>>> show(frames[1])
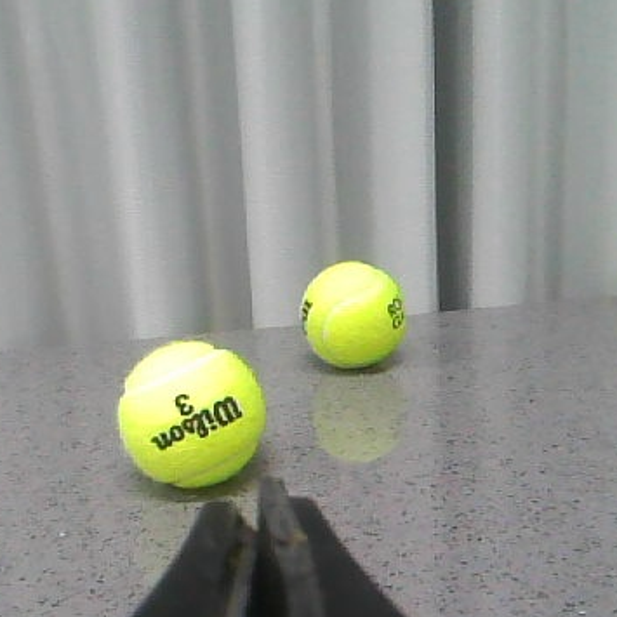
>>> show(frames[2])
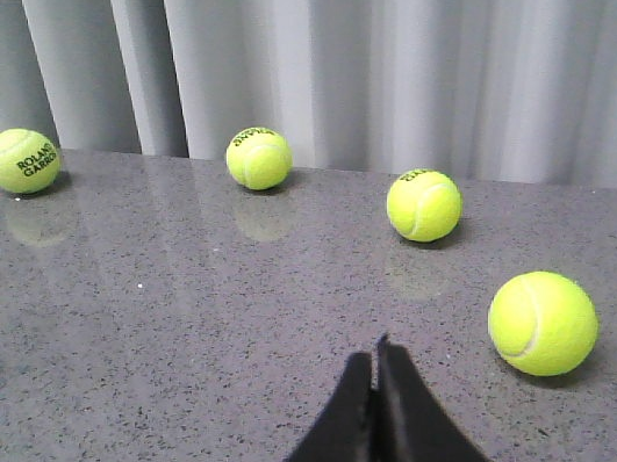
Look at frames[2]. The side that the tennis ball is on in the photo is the right.
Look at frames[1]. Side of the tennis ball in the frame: left.
